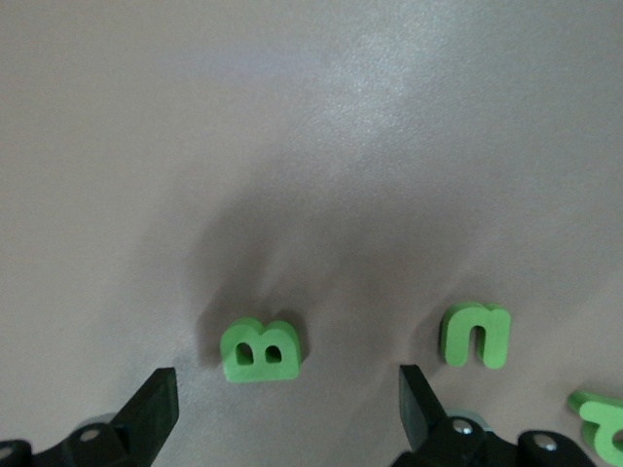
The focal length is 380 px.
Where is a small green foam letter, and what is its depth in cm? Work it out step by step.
Pixel: (258, 352)
Endpoints: (220, 350), (300, 350)
Apparent size = 300 - 220 = 80 px
Physical size ≈ 3.3 cm
Distance = focal length * physical size / apparent size = 380 * 3.3 / 80 = 15.7 cm
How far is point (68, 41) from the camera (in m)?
0.143
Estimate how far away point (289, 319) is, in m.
0.155
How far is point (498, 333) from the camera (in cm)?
14.3
